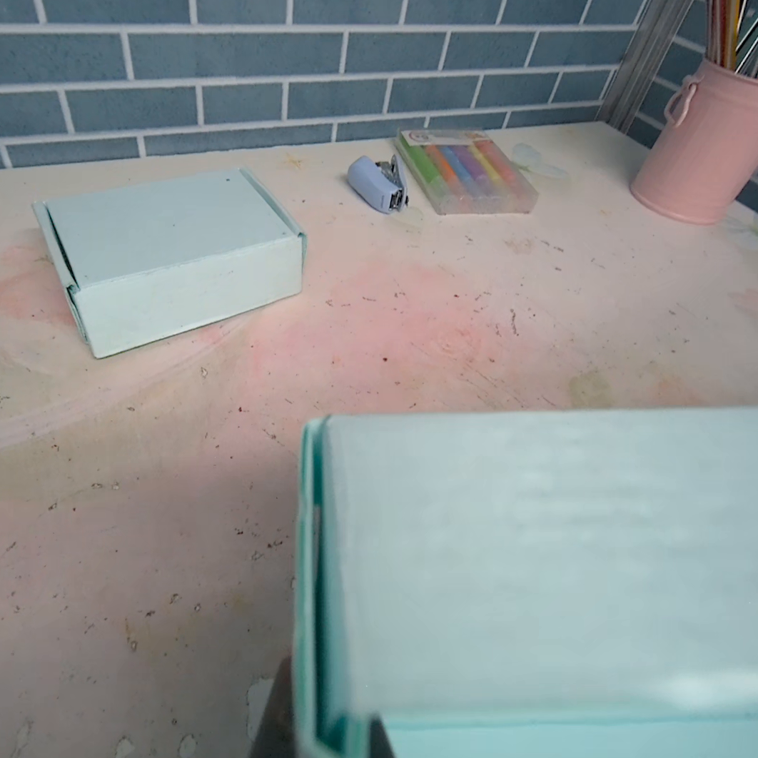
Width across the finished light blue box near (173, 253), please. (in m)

About 0.156 m across.

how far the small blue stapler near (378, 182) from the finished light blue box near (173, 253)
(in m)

About 0.220 m.

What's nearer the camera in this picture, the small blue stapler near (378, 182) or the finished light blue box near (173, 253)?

The closer one is the finished light blue box.

